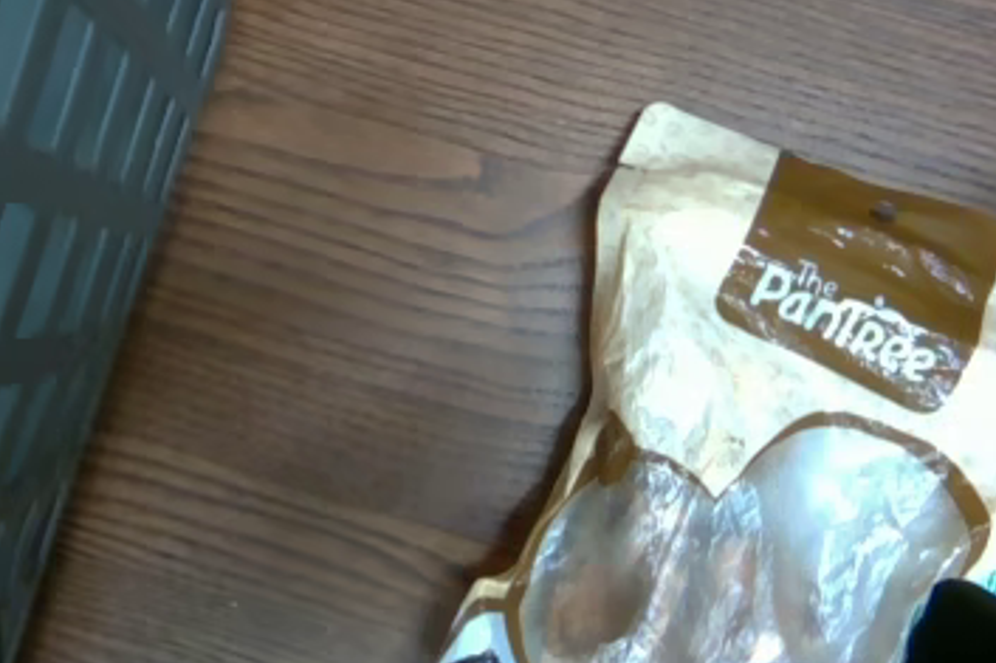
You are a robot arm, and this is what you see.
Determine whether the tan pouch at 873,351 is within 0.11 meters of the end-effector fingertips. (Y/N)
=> N
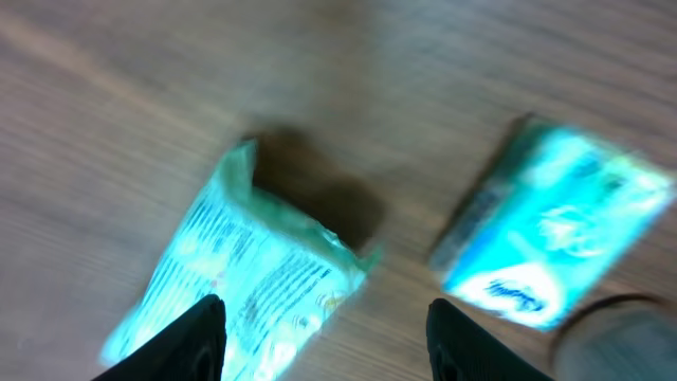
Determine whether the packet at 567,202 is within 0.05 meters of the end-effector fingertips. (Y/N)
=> N
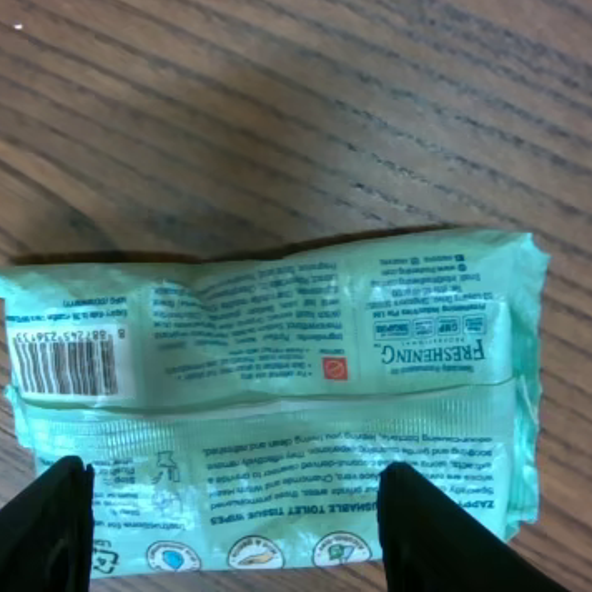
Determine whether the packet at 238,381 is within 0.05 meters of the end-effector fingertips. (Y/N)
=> Y
